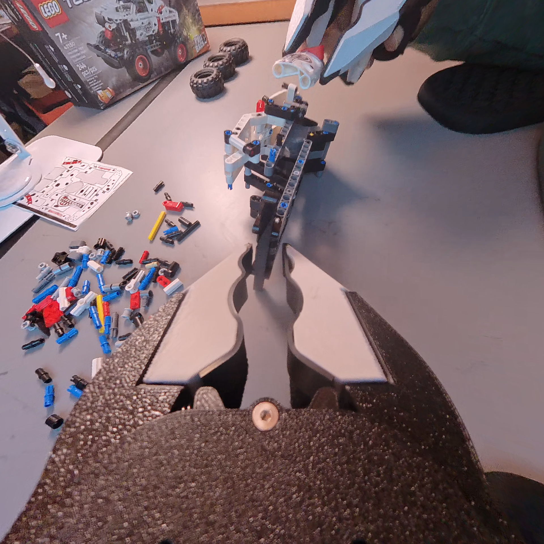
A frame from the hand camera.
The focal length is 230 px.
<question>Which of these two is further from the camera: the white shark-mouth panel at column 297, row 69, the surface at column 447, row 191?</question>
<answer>surface at column 447, row 191</answer>
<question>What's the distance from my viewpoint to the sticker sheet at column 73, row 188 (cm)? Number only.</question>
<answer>30.5</answer>
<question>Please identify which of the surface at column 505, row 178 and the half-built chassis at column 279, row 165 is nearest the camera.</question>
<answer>half-built chassis at column 279, row 165</answer>
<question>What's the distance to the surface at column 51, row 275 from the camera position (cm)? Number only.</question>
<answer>23.6</answer>
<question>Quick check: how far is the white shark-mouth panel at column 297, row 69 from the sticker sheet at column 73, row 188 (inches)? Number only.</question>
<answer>12.8</answer>
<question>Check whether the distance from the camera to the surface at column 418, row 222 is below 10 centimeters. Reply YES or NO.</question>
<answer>NO</answer>
